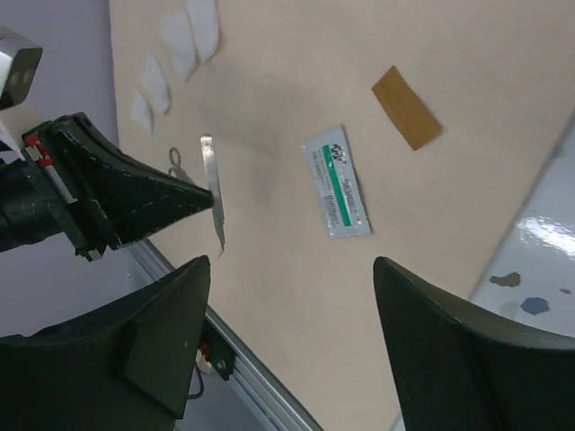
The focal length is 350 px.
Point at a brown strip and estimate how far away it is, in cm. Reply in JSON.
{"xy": [402, 105], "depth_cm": 24.5}
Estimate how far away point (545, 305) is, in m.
0.219
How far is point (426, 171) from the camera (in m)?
0.247
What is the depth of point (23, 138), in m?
0.222
